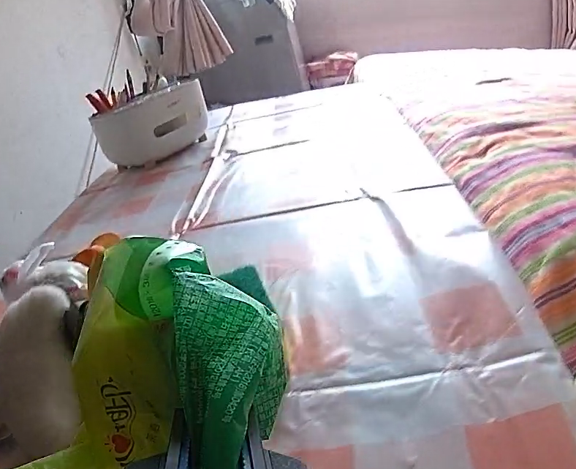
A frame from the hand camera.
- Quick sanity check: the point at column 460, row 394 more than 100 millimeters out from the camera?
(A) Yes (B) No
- A
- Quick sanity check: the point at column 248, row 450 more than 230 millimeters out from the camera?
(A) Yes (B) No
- B
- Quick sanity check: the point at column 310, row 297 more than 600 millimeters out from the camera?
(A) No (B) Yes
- A
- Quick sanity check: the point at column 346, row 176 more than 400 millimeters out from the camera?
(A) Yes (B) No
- A
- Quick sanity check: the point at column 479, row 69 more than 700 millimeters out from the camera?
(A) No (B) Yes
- B
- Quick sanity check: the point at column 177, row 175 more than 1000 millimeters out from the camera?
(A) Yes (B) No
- B
